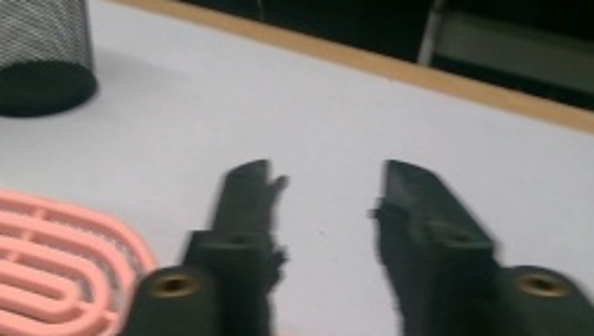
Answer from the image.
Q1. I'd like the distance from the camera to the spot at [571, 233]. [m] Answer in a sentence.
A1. From the lens, the spot at [571, 233] is about 0.289 m away.

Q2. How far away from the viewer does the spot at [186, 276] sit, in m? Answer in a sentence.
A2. Seen from the camera, the spot at [186, 276] lies at a depth of 0.070 m.

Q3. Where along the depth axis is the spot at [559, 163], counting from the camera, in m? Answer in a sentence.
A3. The z-distance from the camera to the spot at [559, 163] is 0.354 m.

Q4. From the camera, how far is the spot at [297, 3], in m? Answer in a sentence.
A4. In this image, the depth of the spot at [297, 3] is roughly 2.025 m.

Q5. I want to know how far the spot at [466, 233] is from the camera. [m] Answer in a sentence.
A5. The depth at the spot at [466, 233] is 0.077 m.

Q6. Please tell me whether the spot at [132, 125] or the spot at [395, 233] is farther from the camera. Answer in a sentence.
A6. Of the two, the spot at [132, 125] and the spot at [395, 233], the farther is the spot at [132, 125].

